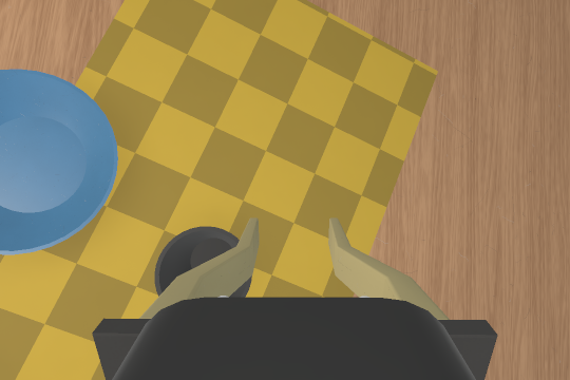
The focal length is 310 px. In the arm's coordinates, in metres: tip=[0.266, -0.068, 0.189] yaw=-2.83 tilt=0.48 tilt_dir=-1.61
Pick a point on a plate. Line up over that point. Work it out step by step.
Plate: at (26, 160)
Going straight down, the gripper lands at: (266, 224)
Gap right in the picture ≈ -0.210 m
Gap up in the picture ≈ 0.055 m
Picture right, in the arm's axes = (cos(yaw), sin(yaw)) = (cos(-2.83), sin(-2.83)) = (-0.952, -0.307)
Picture up, in the arm's axes = (-sin(yaw), cos(yaw)) = (0.307, -0.952)
Move = gap right · picture right + gap up · picture up = -0.210 · (-0.952, -0.307) + 0.055 · (0.307, -0.952) = (0.217, 0.012) m
New position = tip + move = (0.266, -0.068) + (0.217, 0.012) = (0.483, -0.056) m
Length of the move = √(0.217² + 0.012²) = 0.217 m
Lined up already (within 0.02 m)? 0.217 ≥ 0.02, so no
